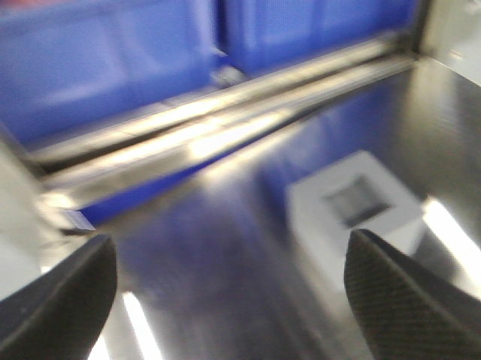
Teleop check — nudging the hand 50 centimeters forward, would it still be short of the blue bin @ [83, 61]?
nope

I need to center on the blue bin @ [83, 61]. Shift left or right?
Left, no doubt.

